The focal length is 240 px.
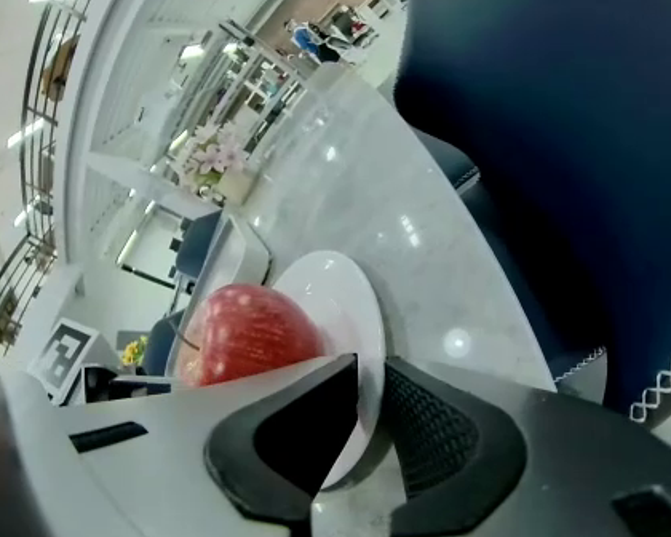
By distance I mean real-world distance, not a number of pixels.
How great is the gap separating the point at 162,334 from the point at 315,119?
70.8 cm

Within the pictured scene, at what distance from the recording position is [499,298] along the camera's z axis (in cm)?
8.3

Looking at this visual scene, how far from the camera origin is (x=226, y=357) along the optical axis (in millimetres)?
88

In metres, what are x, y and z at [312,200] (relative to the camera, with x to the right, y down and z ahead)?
(-0.026, -0.073, 0.254)

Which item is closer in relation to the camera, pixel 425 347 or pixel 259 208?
pixel 425 347

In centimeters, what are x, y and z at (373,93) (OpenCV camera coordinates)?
(4.1, -21.2, 24.5)

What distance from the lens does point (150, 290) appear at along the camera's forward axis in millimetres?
4746

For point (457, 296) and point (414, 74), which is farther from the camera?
point (414, 74)

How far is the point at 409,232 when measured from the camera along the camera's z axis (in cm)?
13.2

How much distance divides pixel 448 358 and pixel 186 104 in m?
3.482

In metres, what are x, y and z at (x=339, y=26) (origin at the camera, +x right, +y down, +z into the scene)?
(-0.097, -5.353, 3.855)

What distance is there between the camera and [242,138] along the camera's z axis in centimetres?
50.5

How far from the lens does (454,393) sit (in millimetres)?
67

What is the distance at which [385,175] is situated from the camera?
0.551ft

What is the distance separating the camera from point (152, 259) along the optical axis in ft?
16.958

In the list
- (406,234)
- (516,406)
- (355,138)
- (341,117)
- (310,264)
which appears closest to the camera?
(516,406)

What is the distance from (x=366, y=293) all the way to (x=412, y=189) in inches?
2.81

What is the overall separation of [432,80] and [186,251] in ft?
3.056

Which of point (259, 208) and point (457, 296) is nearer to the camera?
point (457, 296)

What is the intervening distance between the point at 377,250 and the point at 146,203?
6.903 metres

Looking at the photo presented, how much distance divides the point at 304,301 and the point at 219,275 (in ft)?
0.981

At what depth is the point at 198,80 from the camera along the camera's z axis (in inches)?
81.50

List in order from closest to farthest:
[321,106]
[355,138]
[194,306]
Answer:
[355,138] < [321,106] < [194,306]
